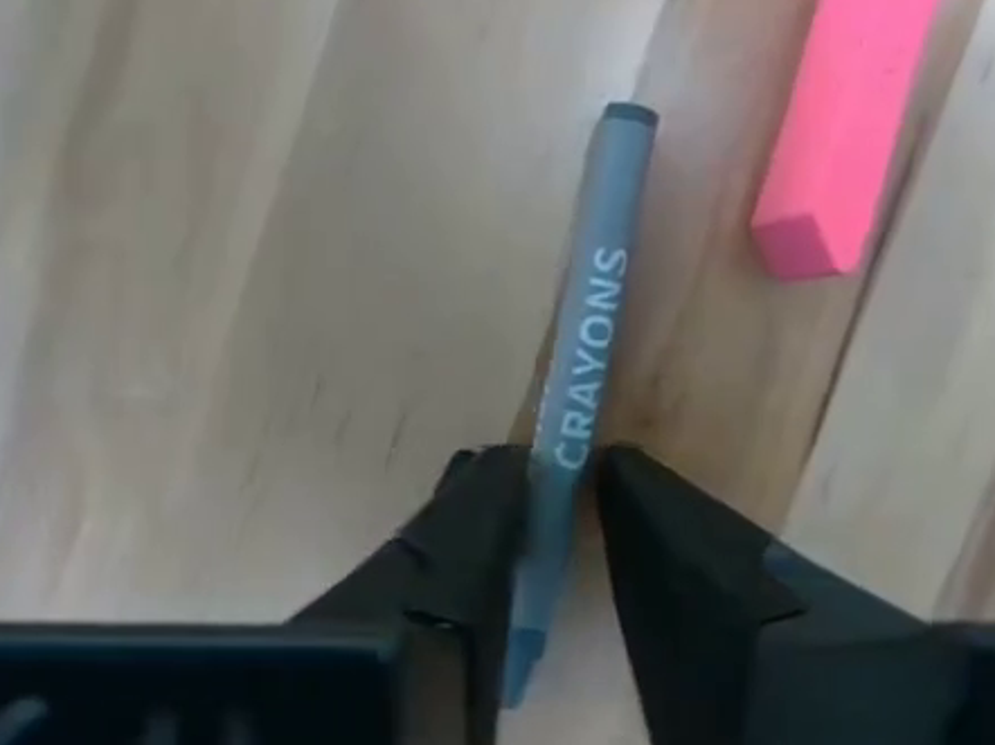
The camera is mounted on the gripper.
Query: Which direction should the pink eraser be nudged, left or right, to bring it sideways toward the grey-blue crayon in the picture?
[1] right
[2] left
Result: 2
Query: Sorting the pink eraser and the grey-blue crayon by pixel x in ascending order, which comes first, the pink eraser or the grey-blue crayon?
[1] the pink eraser
[2] the grey-blue crayon
Result: 2
